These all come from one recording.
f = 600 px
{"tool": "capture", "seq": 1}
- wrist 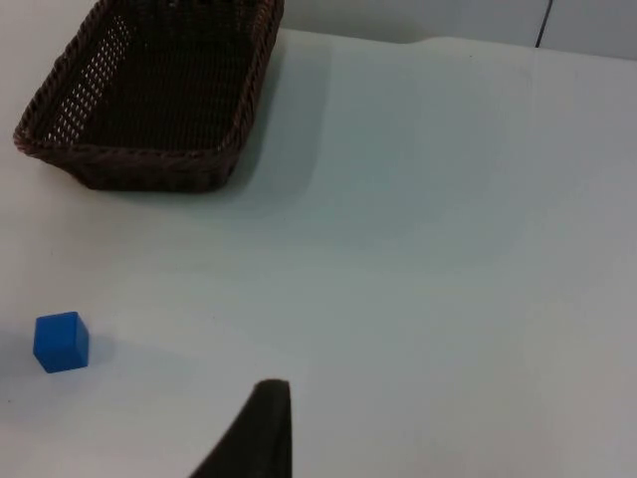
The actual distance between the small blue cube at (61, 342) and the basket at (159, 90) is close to 31 cm.
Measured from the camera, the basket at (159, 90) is 63 cm away.
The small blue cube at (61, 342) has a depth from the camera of 42 cm.
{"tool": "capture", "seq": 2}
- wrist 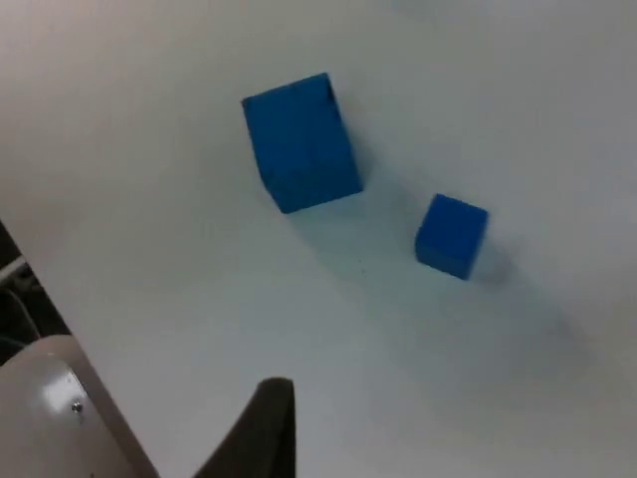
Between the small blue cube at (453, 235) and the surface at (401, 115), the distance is 10 cm.
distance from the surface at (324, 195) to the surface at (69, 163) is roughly 17 cm
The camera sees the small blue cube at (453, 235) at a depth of 31 cm.
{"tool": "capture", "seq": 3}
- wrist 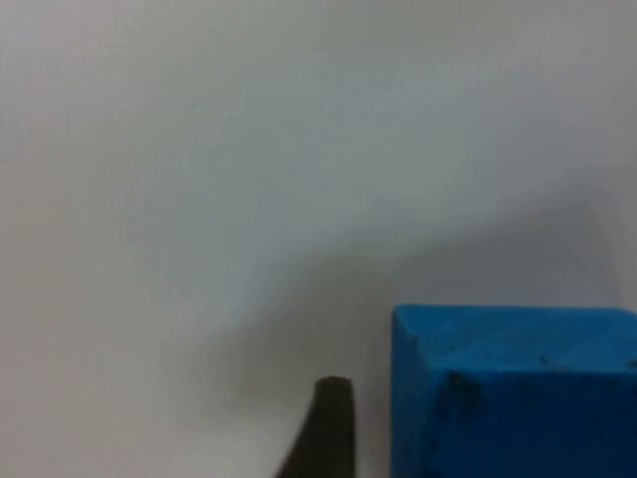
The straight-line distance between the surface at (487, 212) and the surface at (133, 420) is 9 cm.
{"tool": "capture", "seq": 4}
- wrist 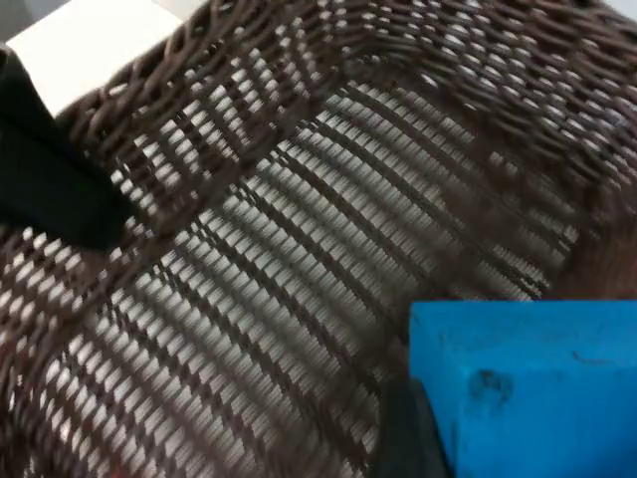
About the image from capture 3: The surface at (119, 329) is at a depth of 14 cm.
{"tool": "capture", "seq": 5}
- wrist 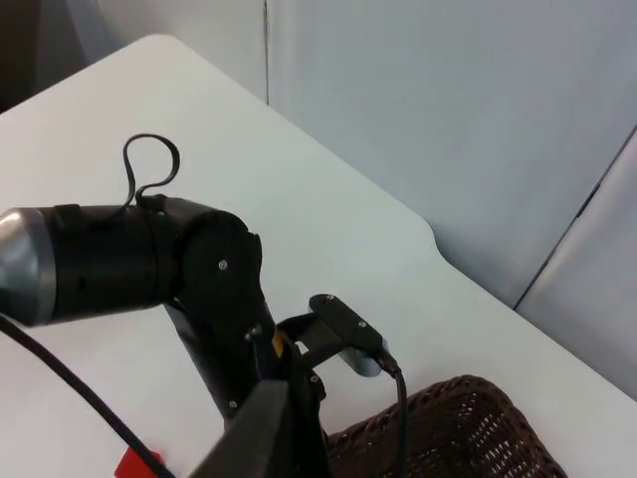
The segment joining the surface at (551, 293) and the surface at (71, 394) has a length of 49 cm.
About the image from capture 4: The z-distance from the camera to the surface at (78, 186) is 20 cm.
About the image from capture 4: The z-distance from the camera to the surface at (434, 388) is 10 cm.
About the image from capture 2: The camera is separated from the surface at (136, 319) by 35 cm.
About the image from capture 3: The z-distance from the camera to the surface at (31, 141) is 13 cm.
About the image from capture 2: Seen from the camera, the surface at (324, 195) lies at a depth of 35 cm.
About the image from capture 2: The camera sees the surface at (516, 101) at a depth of 36 cm.
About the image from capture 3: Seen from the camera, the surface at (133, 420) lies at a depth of 14 cm.
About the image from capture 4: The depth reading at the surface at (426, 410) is 10 cm.
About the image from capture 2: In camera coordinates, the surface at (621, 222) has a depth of 32 cm.
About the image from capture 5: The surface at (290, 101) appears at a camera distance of 75 cm.
